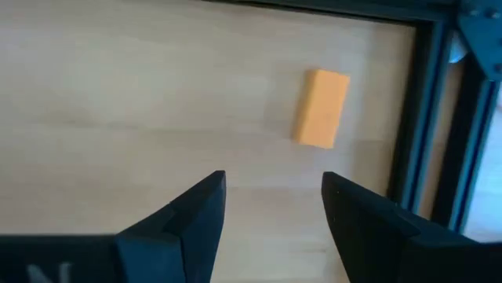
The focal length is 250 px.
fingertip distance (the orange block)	4.4 inches.
